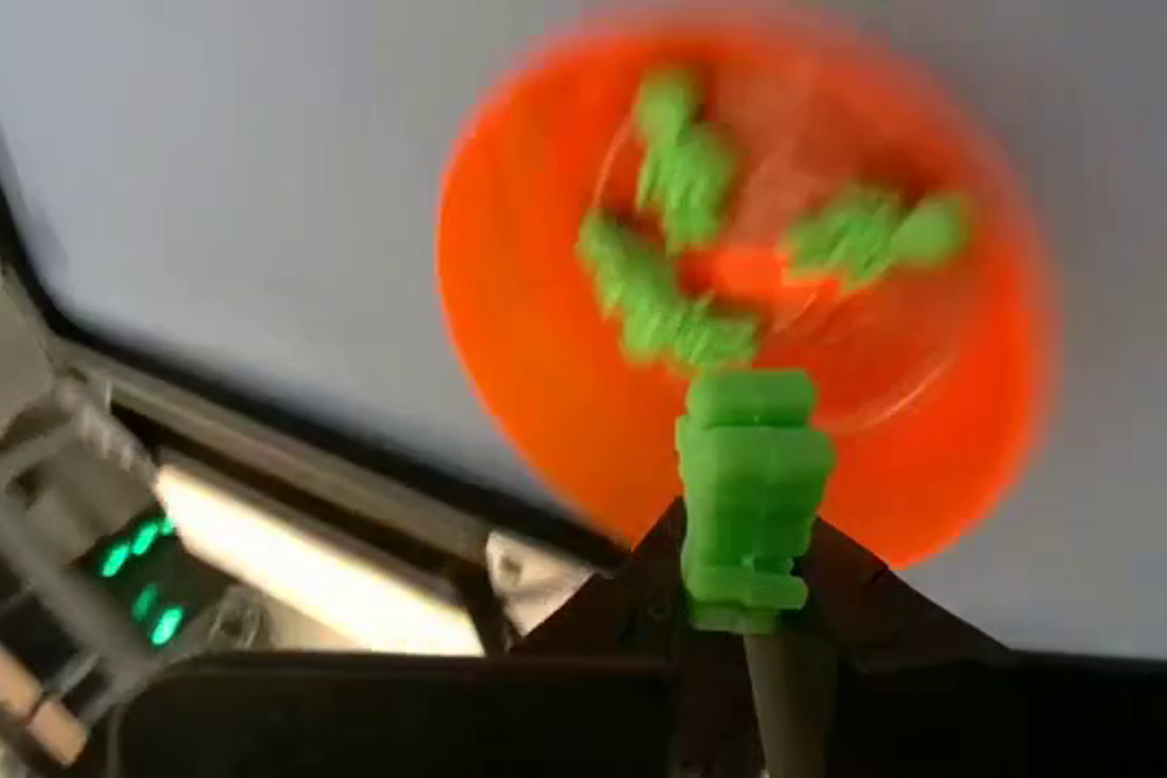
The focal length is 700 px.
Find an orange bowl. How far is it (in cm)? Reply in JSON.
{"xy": [919, 346], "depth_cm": 15.6}
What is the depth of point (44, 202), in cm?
30.9
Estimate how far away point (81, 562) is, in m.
2.867
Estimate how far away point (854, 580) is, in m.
0.072
